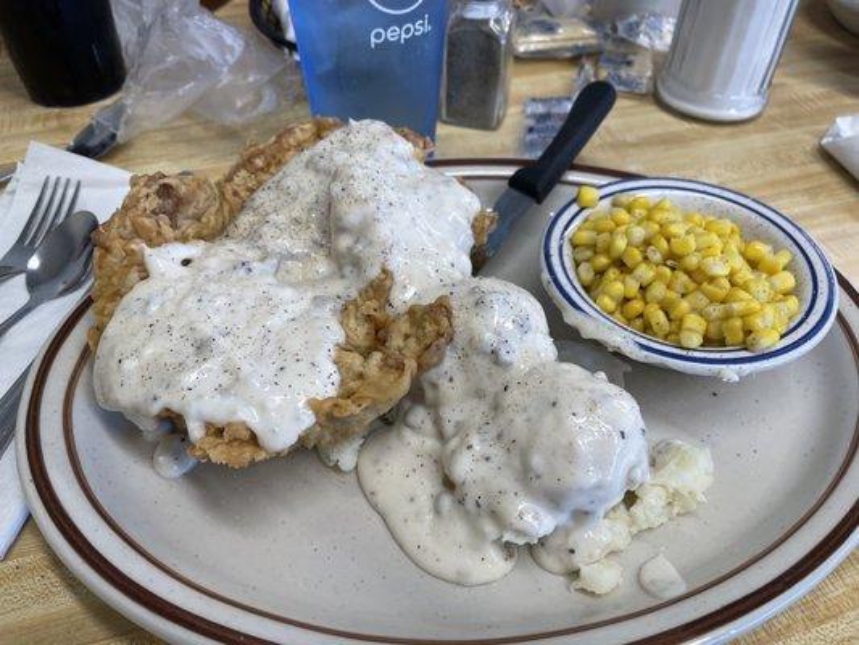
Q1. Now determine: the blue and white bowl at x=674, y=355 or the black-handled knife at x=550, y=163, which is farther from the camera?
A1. The black-handled knife.

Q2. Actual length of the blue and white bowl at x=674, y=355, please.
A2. About 12.0 centimeters.

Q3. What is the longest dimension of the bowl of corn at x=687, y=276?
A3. About 12.2 centimeters.

